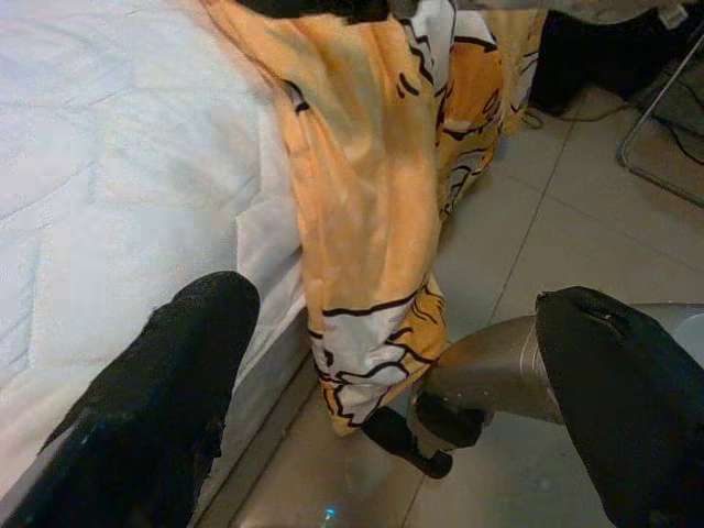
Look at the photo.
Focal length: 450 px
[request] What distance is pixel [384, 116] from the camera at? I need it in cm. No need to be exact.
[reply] 40 cm or so.
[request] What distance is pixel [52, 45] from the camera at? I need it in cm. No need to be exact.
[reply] 34 cm or so.
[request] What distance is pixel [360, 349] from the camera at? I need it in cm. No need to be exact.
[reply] 42 cm or so.
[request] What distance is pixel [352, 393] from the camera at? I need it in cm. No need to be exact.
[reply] 45 cm or so.
